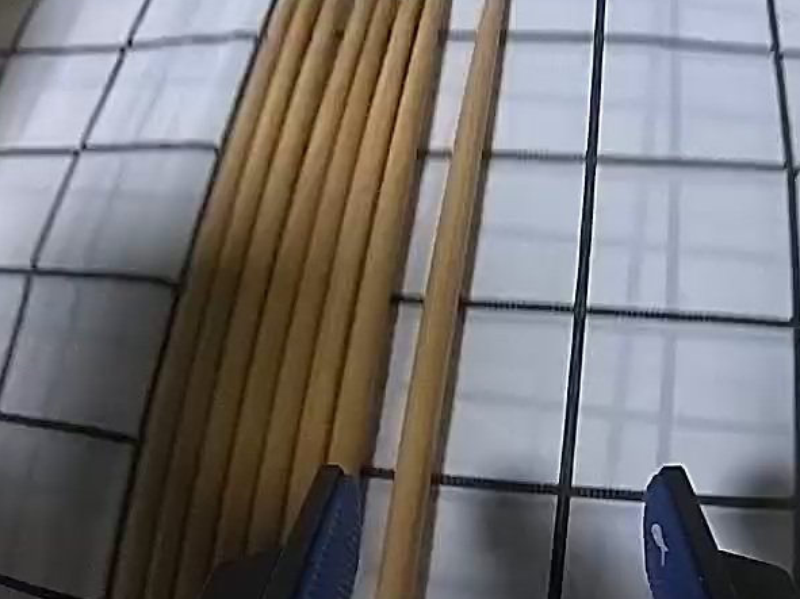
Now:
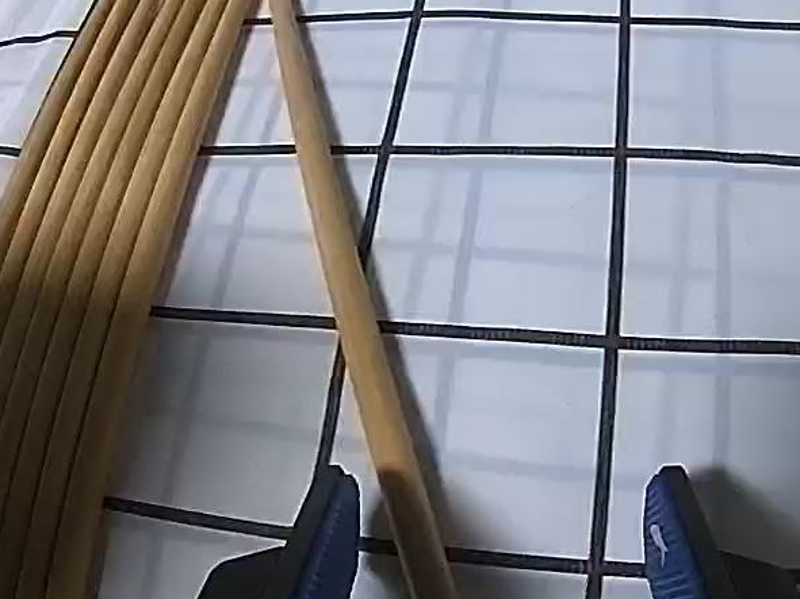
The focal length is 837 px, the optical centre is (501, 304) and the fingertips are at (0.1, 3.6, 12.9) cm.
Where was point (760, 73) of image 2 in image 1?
out of view
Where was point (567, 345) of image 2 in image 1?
[759, 326]
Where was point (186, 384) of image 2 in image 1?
[413, 364]
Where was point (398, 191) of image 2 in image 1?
[609, 196]
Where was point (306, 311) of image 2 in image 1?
[537, 298]
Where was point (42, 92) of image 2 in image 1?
[233, 91]
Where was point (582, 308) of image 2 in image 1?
[767, 298]
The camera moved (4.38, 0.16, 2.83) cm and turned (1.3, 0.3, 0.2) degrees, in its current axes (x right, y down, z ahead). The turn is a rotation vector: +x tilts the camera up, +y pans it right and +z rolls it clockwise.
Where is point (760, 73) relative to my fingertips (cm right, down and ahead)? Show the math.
Same point in image 1: out of view, so can't triangulate
Depth ≈ 16.8 cm
Right of the camera ≈ 5.5 cm
Down from the camera ≈ -4.9 cm
From the fingertips = (right, down, depth) − fingertips = (5.5, -4.9, 16.8) − (0.1, 3.6, 12.9) = (5.4, -8.5, 3.9) cm
Is that point where the fingertips would close? no
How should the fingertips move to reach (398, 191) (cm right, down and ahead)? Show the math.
Same point in image 1: (609, 196)
Lens distortion: small
With the camera's turn undone = (609, 196) rotated by (-1.3, -0.3, -0.2) degrees = (604, 215)
Parallax in x = 604 − 398 = 206 px
Pixels from centre = 604 − 501 = 103 px
Depth = (focal length × move right − pixels from centre × move ahead) / parallax = (837 × 4.38 − 103 × 2.83) / 206 = (3666.06 − 291.49) / 206 = 3374.57 / 206 = 16.4 cm
Right of the camera = (x − centre x) × depth / focal length = (398 − 501) × 16.4 / 837 = -2.0 cm
Down from the camera = (y − centre y) × depth / focal length = (191 − 304) × 16.4 / 837 = -2.2 cm
From the fingertips = (right, down, depth) − fingertips = (-2.0, -2.2, 16.4) − (0.1, 3.6, 12.9) = (-2.1, -5.8, 3.5) cm
Is that point where the fingertips would close? no
